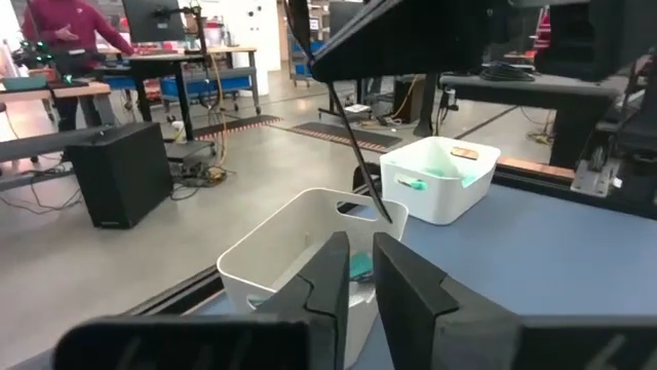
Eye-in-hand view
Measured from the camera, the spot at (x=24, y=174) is 2.25 m away.
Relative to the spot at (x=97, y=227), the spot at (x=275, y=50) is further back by 3.58 m.
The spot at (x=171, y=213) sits 2.26 m from the camera.
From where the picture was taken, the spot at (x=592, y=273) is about 0.40 m away.
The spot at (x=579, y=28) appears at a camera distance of 0.13 m.
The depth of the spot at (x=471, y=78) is 1.00 m.
